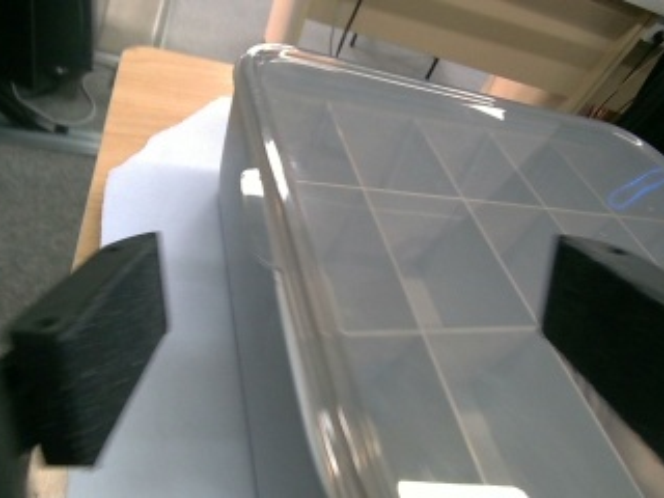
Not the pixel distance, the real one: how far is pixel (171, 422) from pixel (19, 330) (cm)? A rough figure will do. Measured point to point, pixel (171, 422) and pixel (19, 330) are 13cm apart.
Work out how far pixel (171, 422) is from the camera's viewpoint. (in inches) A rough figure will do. The estimated depth of pixel (171, 422) from the camera is 7in.
